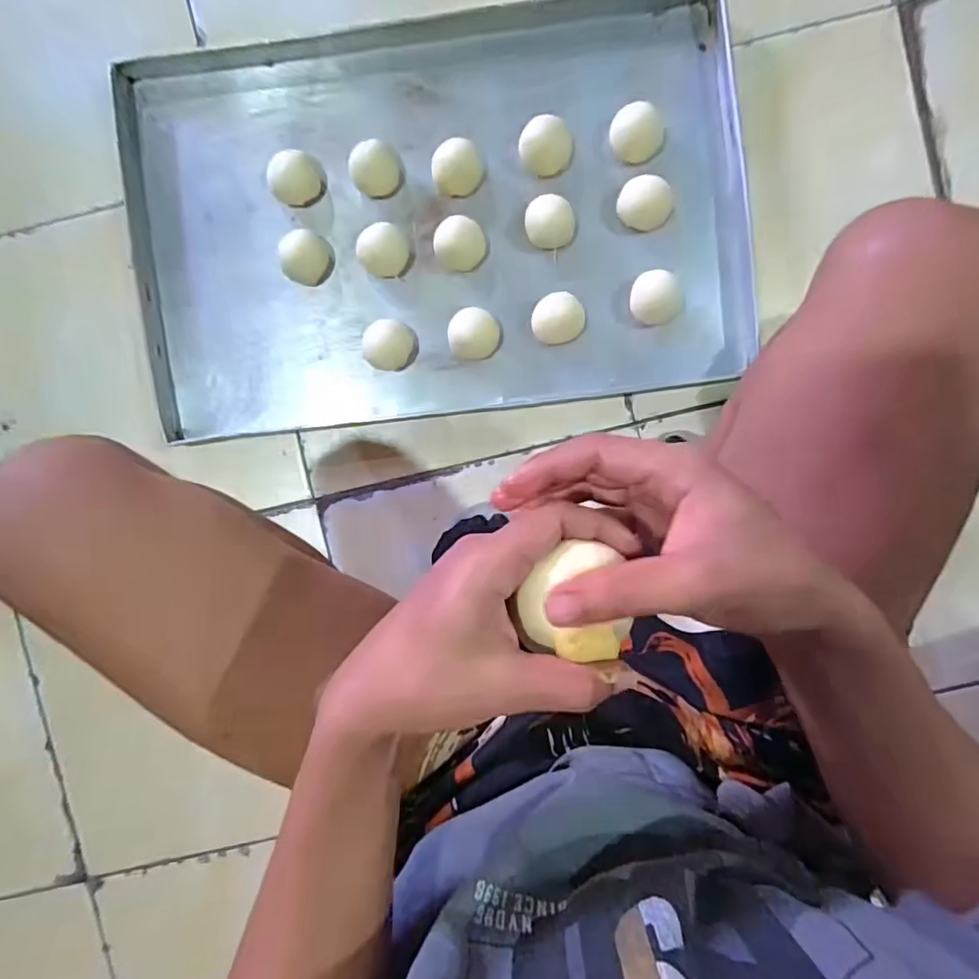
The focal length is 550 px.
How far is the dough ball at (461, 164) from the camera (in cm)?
64.4
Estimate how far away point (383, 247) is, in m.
0.621
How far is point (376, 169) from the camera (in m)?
0.622
